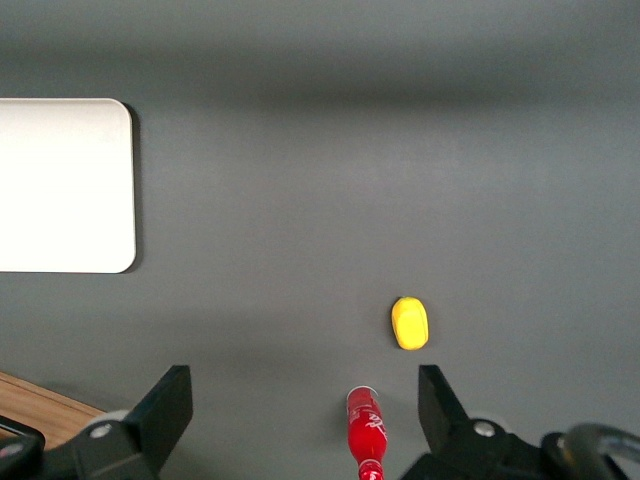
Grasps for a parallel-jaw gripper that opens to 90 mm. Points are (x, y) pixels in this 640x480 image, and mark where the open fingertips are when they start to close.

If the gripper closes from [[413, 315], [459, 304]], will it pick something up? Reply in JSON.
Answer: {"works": false, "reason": "finger_hits_object"}

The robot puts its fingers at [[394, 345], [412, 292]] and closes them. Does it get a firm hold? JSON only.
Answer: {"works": true}

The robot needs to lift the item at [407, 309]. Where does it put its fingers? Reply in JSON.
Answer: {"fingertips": [[384, 324], [430, 316]]}

